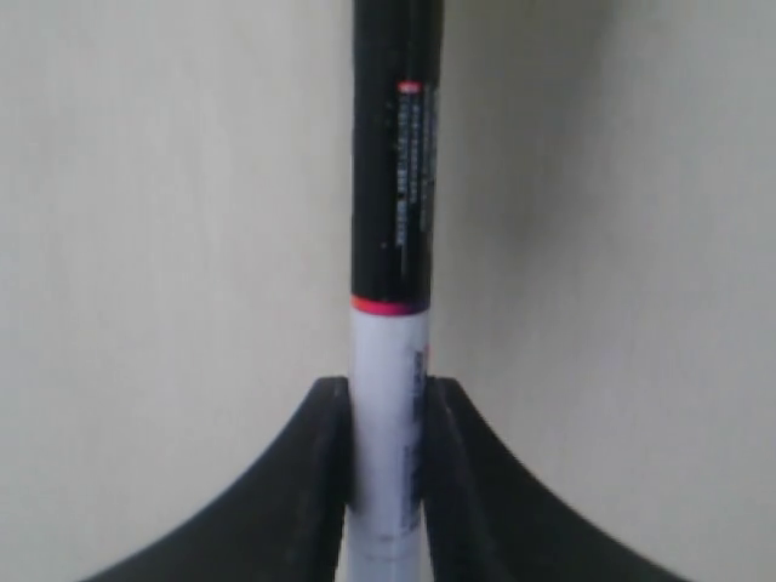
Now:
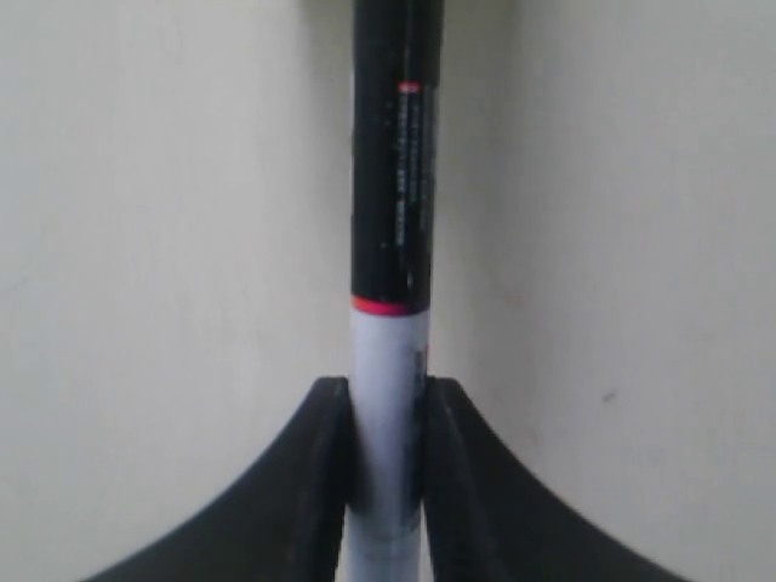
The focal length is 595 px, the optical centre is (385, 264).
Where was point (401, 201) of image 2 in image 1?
moved
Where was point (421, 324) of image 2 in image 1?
moved
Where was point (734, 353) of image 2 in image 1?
out of view
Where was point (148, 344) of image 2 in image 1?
out of view
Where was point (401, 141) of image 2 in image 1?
moved
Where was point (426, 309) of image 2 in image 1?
moved
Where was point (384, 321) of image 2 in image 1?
moved
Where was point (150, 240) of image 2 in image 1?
out of view
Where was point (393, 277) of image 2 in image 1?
moved
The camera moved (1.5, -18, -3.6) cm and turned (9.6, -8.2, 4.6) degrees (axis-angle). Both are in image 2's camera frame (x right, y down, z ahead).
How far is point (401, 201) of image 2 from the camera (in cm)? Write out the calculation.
Match in image 1: it moved, so can't triangulate
Estimated depth: about 9.4 cm
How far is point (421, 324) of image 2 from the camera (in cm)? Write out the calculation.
Match in image 1: it moved, so can't triangulate
Estimated depth: about 10.2 cm
